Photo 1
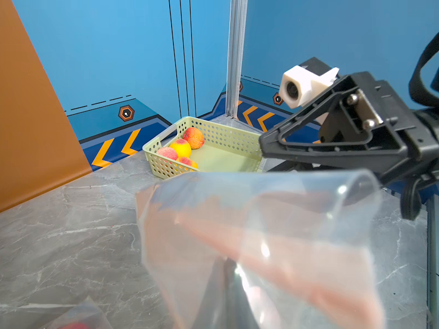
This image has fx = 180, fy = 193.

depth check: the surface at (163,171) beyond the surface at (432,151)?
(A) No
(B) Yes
B
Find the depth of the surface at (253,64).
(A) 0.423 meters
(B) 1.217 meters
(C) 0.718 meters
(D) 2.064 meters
C
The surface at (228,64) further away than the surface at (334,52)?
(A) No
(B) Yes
B
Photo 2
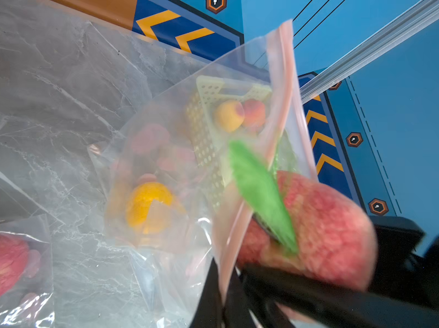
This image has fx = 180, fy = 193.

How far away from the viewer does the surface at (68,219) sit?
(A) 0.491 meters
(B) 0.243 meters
B
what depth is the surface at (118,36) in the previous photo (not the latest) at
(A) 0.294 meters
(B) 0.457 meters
B
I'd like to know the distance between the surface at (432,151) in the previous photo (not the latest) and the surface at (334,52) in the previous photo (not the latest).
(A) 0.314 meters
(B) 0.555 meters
B
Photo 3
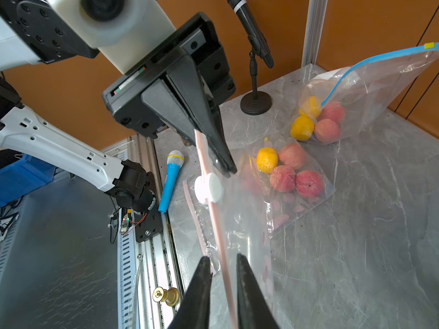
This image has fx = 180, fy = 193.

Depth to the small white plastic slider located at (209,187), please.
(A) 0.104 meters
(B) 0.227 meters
A
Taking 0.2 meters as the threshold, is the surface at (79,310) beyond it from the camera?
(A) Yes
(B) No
A
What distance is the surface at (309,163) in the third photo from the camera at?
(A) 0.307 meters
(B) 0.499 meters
B
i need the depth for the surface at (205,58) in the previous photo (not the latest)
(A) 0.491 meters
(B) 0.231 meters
A
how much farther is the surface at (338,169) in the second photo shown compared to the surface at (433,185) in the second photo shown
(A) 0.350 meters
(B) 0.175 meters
B
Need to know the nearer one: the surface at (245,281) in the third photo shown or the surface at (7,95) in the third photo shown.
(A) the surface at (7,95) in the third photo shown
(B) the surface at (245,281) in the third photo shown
B
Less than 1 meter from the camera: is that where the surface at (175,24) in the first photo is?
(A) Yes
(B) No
A
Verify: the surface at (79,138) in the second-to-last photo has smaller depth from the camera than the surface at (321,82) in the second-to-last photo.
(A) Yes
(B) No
A
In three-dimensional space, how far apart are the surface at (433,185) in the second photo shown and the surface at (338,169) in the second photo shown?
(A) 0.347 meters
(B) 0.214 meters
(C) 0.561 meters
B
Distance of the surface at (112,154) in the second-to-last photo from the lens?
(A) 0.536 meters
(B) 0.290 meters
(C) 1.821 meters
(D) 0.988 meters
B
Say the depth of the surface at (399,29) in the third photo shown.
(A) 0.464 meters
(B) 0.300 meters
A
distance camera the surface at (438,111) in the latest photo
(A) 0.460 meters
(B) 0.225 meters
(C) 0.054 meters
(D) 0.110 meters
A
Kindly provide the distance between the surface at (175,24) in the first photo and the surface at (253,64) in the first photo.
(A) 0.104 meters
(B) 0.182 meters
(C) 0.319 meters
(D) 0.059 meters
C
